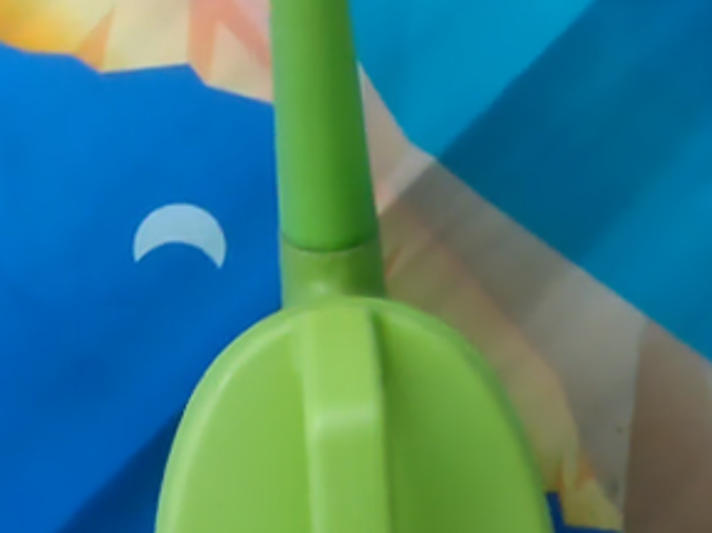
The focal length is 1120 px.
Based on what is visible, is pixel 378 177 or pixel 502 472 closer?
pixel 502 472

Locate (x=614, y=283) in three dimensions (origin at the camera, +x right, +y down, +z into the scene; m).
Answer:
(0.105, 0.007, 0.456)

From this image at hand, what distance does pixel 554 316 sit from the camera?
45.5 centimetres

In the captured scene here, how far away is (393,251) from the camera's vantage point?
45.5cm

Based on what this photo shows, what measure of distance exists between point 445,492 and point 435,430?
0.02 metres

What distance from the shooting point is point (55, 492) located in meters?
0.44

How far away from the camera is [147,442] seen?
44.5 cm

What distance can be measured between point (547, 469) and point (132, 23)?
247 mm

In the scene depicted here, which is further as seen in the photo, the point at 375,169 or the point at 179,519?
the point at 375,169

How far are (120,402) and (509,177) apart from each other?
0.596 feet

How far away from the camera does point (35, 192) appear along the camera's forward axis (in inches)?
17.86

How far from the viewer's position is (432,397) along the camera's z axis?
30.8 cm

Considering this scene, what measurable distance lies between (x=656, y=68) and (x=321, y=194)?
0.561 feet

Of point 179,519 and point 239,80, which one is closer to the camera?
point 179,519

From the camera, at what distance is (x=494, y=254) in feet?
1.50

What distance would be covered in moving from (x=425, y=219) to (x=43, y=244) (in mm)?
154

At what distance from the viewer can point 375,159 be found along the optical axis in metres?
0.46

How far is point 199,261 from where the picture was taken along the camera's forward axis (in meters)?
0.45

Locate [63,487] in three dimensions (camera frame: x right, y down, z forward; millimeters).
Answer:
(-116, 87, 443)

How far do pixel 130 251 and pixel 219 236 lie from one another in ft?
0.12

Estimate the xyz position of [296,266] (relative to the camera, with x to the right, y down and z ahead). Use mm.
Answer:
(-21, 0, 390)
